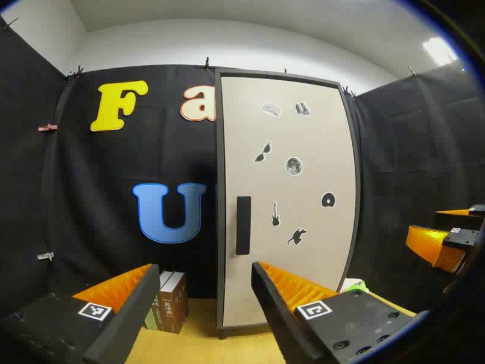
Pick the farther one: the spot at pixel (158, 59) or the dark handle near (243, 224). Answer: The spot at pixel (158, 59)
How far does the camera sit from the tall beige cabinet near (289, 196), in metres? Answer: Roughly 0.452 metres
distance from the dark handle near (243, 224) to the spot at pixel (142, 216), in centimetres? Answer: Roughly 57.0 centimetres
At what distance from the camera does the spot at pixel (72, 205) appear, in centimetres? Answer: Roughly 61.1 centimetres
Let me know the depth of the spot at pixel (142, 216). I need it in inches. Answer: Roughly 30.1 inches
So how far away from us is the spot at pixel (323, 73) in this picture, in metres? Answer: Roughly 1.109 metres
